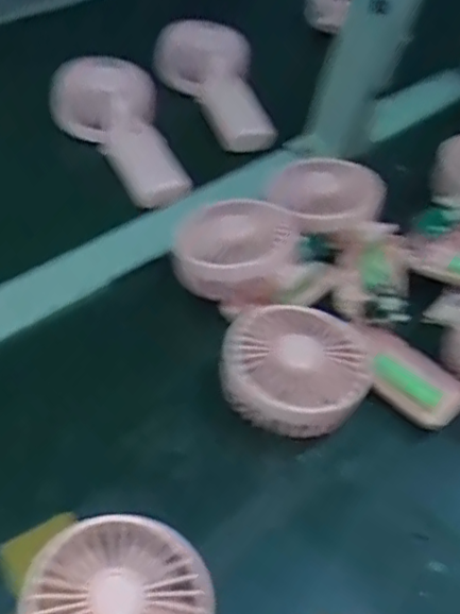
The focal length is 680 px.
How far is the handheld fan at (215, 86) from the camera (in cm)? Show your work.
Opposite edges: (168, 24), (275, 141)
Real size ≈ 15.3 cm
Apparent size = √((275 − 168)² + (141 − 24)²) = 159 px
Distance from the camera = focal length × real size ÷ apparent size = 680 × 15.3 ÷ 159 = 65.4 cm
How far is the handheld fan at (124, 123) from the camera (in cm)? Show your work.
Opposite edges: (64, 63), (189, 191)
Real size ≈ 15.9 cm
Apparent size = √((189 − 64)² + (191 − 63)²) = 179 px
Distance from the camera = focal length × real size ÷ apparent size = 680 × 15.9 ÷ 179 = 60.4 cm
